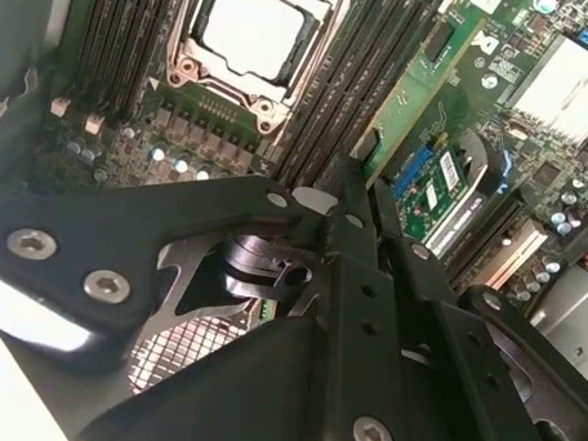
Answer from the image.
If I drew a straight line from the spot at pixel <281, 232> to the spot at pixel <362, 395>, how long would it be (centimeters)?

5.4 cm

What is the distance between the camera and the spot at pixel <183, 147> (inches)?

12.1 in

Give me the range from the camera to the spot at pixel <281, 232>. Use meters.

0.118 m

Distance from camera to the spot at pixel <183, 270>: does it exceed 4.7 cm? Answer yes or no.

yes

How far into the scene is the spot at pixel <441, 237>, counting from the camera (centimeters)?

23.6 cm

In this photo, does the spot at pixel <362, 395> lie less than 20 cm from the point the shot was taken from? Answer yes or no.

yes

